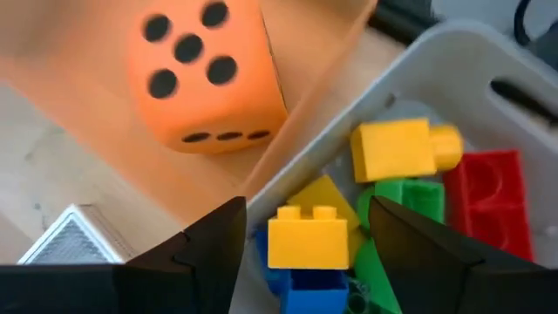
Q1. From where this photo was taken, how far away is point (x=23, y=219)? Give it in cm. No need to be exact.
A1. Close to 24 cm.

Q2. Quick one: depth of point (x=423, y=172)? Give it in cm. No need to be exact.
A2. About 15 cm from the camera.

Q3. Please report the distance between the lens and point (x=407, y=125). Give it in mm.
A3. That's 152 mm.

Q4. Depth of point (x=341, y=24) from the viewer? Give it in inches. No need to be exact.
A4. Around 9 in.

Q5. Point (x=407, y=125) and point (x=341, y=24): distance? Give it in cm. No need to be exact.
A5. Just about 11 cm.

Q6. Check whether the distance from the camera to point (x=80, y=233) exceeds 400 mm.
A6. No

